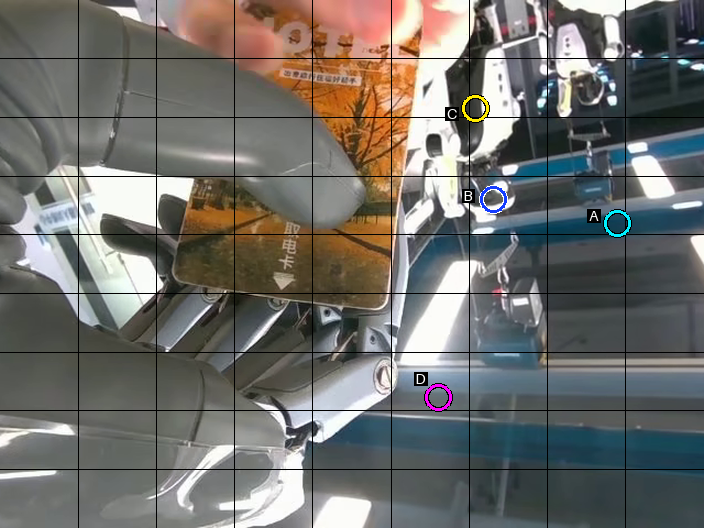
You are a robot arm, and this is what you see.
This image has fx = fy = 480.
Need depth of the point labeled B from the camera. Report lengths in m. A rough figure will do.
2.0

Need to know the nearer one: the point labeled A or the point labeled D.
point labeled D

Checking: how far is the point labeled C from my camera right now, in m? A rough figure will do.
1.8

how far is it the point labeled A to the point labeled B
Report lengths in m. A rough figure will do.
2.4

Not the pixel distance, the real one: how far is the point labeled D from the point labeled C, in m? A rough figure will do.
1.5

